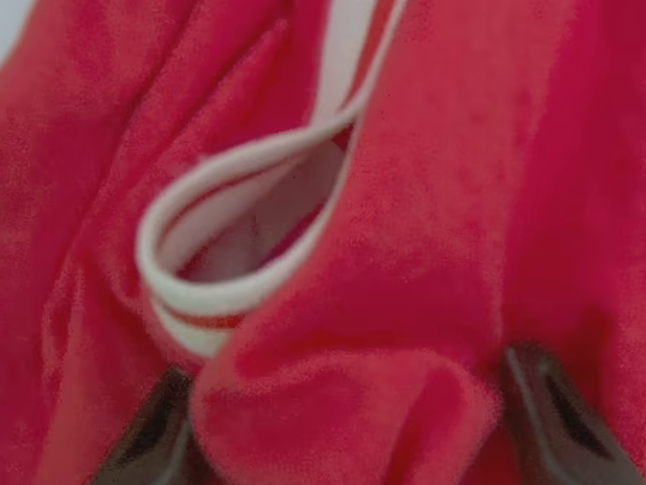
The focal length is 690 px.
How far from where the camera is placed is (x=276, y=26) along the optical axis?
0.123m

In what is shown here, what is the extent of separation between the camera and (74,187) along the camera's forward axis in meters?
0.117

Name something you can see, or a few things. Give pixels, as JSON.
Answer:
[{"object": "clothing", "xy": [431, 123]}]

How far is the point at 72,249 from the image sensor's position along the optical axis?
11.7 centimetres

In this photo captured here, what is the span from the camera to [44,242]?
0.383ft

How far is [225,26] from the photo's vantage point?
0.390 feet

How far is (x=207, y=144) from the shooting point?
11.9 centimetres

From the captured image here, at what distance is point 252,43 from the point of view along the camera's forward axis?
0.123 metres

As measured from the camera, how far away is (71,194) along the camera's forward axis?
0.117 m
